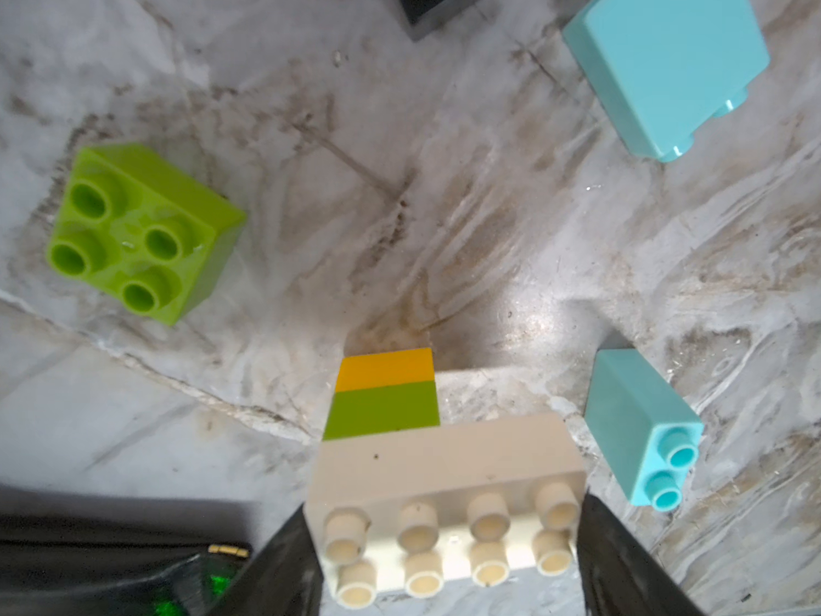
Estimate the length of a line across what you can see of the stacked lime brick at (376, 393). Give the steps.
True size ≈ 3.1 cm
Edge pixels: (332, 399), (436, 387)
Size in pixels = √((436 − 332)² + (399 − 387)²) = 105 px
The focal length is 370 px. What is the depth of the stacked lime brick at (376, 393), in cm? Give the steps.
Distance from the camera = focal length × true size ÷ size in pixels = 370 × 3.1 ÷ 105 = 10.9 cm
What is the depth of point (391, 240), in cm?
11.6
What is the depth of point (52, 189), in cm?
10.4
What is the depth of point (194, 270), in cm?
9.6
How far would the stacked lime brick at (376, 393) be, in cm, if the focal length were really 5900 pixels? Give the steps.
Distance from the camera = focal length × true size ÷ size in pixels = 5900 × 3.1 ÷ 105 = 174.2 cm
